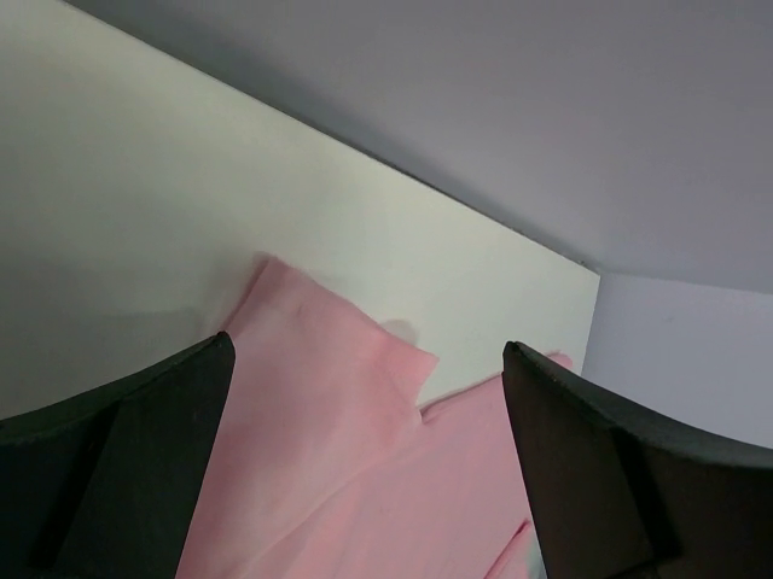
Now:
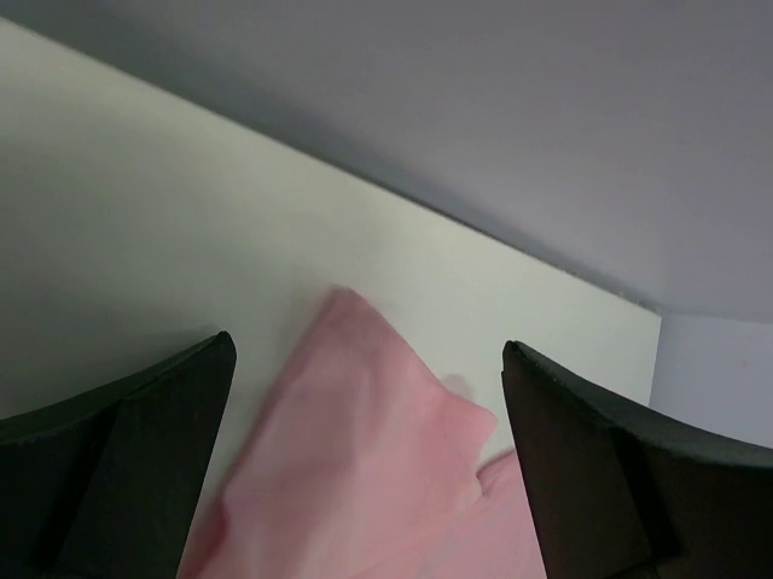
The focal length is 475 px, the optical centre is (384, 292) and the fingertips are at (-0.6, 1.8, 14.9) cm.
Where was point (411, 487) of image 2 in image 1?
[354, 422]
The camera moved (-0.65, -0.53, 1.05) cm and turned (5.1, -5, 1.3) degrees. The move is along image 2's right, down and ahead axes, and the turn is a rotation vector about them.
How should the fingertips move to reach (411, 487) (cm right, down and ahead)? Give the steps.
In image 1: (354, 422)
Lens distortion: small, but the parallax is too slight for a reliable depth
Estimated depth ≈ 23.6 cm
Right of the camera = (x − centre x) × depth ÷ focal length = (411 − 384) × 23.6 ÷ 475 = 1.3 cm
Down from the camera = (y − centre y) × depth ÷ focal length = (487 − 292) × 23.6 ÷ 475 = 9.7 cm
Offset = (right, down, depth) − fingertips = (1.3, 9.7, 23.6) − (-0.6, 1.8, 14.9) = (1.9, 7.9, 8.7) cm
If I closed now, would that point be between the fingertips? no
